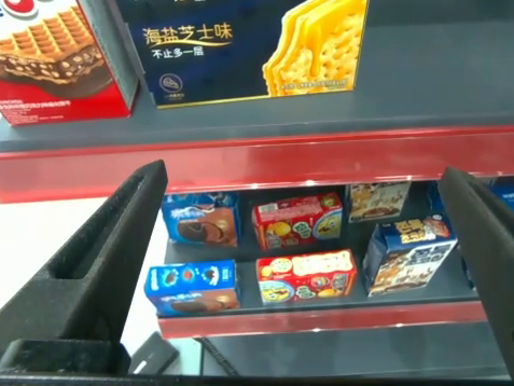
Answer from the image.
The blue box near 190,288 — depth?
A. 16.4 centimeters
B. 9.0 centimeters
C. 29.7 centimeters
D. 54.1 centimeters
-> D.
